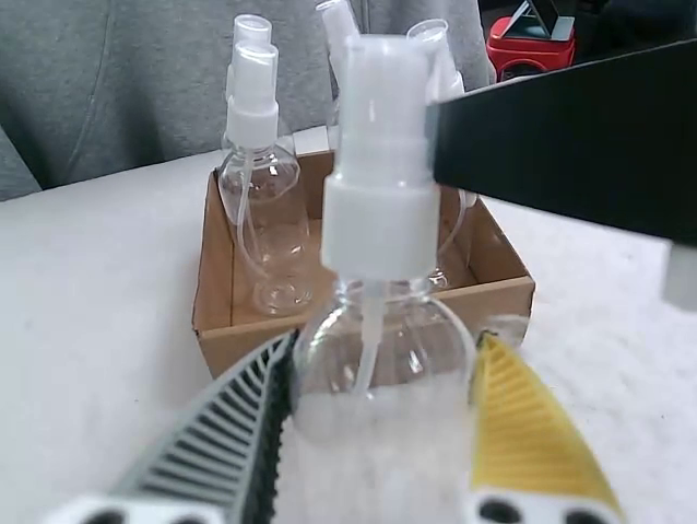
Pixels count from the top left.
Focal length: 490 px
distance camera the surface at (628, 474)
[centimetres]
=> 20.1 centimetres
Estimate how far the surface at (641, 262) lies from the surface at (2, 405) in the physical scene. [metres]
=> 0.377 metres
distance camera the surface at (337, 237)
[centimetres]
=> 9.5 centimetres
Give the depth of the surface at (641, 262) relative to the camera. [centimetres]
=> 29.1 centimetres
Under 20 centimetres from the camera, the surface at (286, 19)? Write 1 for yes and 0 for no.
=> 0
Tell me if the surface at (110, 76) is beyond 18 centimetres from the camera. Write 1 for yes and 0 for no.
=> 1
